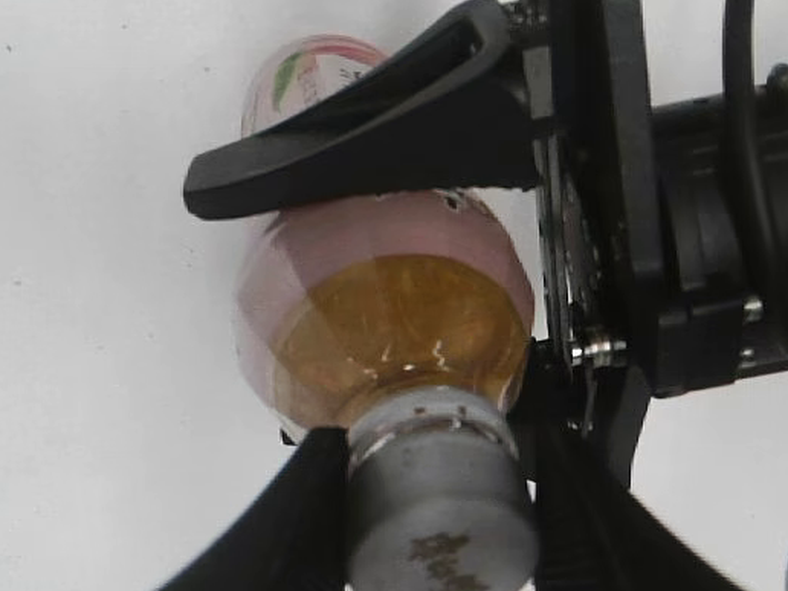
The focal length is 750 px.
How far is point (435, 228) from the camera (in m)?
0.142
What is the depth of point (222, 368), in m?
0.326
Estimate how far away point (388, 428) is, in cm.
11.2
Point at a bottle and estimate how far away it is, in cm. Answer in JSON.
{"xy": [385, 306], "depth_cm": 13.2}
